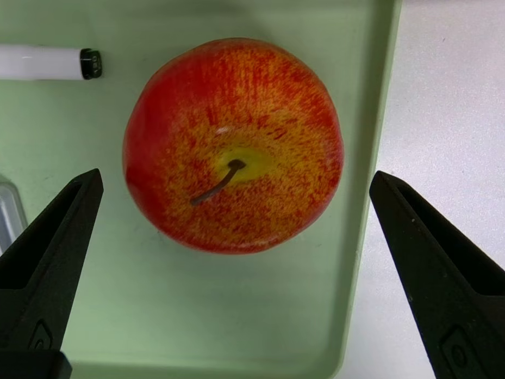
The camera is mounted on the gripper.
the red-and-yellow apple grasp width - 7.2 cm.
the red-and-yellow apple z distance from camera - 10.7 cm.
